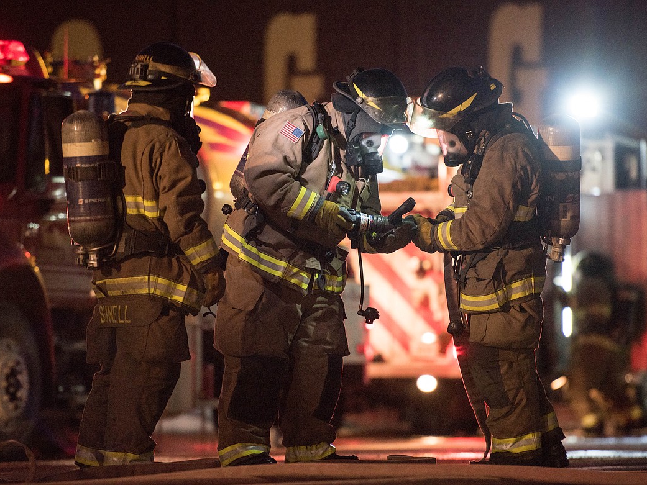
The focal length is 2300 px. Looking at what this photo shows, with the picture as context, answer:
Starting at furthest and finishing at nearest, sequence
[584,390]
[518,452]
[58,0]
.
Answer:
[58,0], [584,390], [518,452]

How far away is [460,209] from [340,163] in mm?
622

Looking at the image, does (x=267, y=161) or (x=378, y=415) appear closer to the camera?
(x=267, y=161)

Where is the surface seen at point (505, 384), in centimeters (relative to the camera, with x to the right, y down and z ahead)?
(83, 65, 1040)

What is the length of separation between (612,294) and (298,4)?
1056 cm

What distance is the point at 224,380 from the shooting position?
10.7 metres

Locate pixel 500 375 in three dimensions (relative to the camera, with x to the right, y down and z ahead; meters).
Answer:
(0.80, 0.60, 10.43)

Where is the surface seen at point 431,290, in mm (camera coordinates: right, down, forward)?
(934, 419, 19823)

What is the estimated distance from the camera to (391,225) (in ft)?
35.8

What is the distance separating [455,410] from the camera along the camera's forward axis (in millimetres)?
20322

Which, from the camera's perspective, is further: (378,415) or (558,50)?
(558,50)

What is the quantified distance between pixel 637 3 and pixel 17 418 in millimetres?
17235

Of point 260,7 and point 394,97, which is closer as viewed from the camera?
point 394,97

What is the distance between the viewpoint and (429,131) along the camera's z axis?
1144cm

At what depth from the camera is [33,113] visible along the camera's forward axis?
14.8m

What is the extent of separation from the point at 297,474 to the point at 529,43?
849 inches

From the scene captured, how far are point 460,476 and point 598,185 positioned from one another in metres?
13.3

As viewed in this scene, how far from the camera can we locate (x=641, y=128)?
30257 millimetres

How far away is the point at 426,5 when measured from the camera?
3048cm

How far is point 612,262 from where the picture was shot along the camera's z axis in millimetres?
22109

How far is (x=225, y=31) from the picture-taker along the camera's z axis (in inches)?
1236

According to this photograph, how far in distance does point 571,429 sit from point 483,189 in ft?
39.9

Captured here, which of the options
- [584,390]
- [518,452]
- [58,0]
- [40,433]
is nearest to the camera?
[518,452]
